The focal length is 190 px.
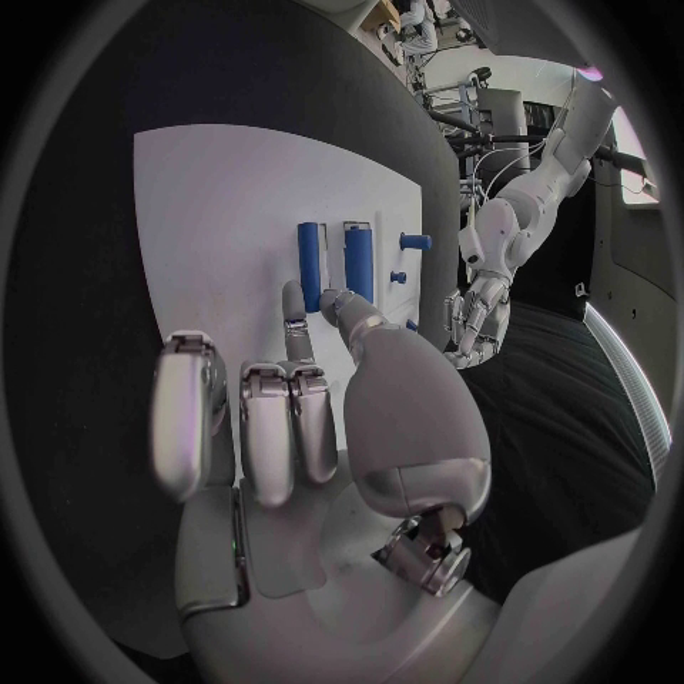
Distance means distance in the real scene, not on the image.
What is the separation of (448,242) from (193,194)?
57.1 centimetres

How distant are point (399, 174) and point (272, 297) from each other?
0.242 meters

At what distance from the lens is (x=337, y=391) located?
0.221m

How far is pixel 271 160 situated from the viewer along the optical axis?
116 mm

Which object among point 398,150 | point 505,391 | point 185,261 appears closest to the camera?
point 185,261

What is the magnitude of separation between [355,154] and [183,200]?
6.77 inches

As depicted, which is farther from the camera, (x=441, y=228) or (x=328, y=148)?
(x=441, y=228)

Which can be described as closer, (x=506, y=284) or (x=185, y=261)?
(x=185, y=261)

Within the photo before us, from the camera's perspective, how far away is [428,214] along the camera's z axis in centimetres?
33.6

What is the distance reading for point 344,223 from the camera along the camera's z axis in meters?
0.156

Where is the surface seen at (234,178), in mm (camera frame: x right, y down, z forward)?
(-69, -88, 101)

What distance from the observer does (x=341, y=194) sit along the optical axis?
0.170 m

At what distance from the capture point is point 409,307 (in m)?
0.318

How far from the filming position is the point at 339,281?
0.171 metres

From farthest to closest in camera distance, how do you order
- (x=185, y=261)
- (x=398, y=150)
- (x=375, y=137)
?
(x=398, y=150) > (x=375, y=137) > (x=185, y=261)

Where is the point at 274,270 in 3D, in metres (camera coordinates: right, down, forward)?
(-0.049, -0.045, 0.140)

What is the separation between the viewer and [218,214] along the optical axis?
0.101m

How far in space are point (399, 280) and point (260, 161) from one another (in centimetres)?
19.5

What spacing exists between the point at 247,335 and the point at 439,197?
481 millimetres

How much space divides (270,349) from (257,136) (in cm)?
13.5

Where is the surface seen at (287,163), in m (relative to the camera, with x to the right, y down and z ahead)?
(-0.040, -0.114, 0.125)

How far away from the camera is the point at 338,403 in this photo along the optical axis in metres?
0.225

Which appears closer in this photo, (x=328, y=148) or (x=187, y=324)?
(x=187, y=324)
